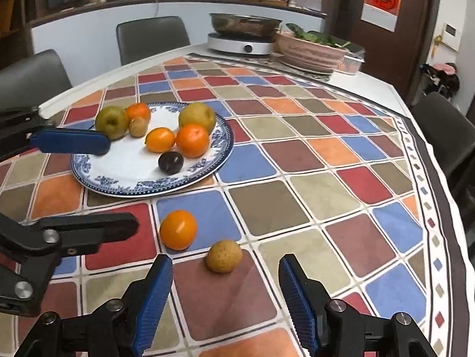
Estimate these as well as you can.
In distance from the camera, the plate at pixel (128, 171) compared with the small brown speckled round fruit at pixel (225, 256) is farther.
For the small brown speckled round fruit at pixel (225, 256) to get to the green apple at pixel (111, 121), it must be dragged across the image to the left.
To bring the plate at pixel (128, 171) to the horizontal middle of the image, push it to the right.
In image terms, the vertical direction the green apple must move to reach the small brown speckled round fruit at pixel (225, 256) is down.
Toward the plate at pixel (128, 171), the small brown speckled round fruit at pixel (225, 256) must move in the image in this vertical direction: up.
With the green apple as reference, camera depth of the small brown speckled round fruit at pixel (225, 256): closer.
